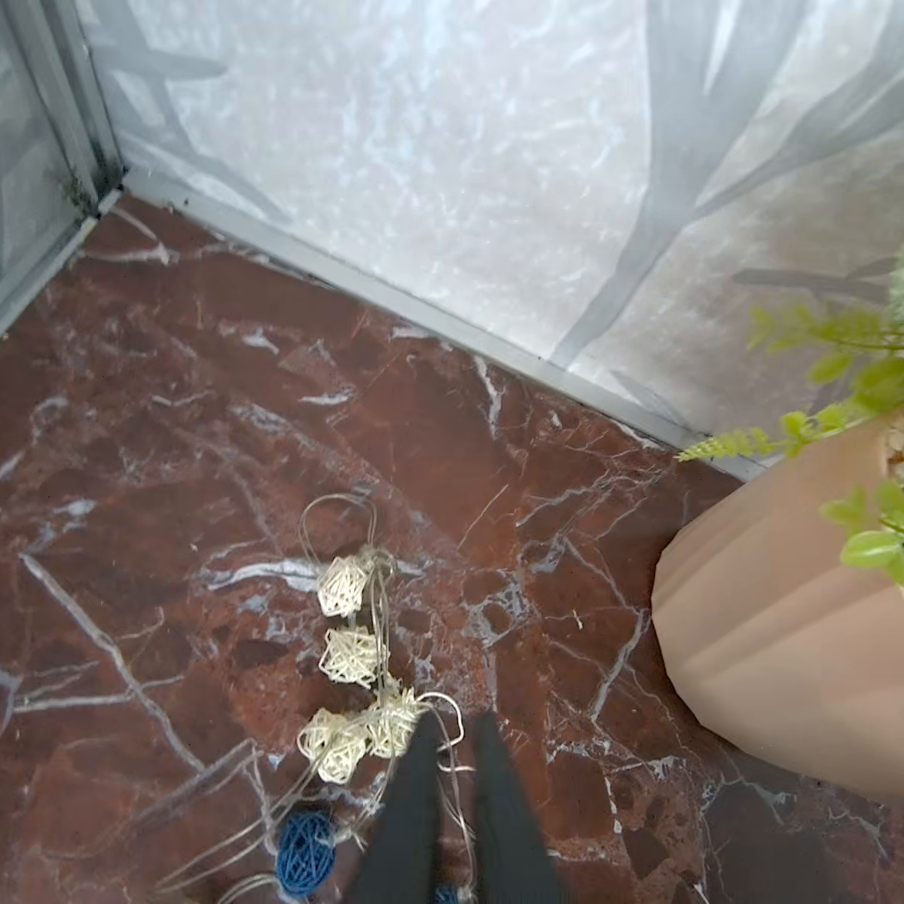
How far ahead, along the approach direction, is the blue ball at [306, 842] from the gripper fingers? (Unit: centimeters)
7.5cm.
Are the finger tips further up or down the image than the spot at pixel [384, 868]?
Up.
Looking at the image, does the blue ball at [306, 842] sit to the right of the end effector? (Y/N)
N.
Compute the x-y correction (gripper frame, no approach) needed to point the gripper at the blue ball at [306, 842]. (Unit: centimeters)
7.2cm left, 17.9cm down.
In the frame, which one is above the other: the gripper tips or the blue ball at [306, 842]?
The gripper tips.
